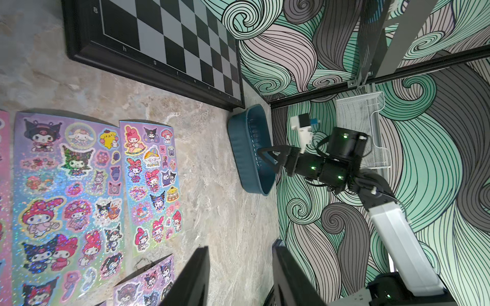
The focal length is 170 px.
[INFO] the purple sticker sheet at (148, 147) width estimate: 3.2 inches
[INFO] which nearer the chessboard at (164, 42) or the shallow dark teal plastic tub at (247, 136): the chessboard
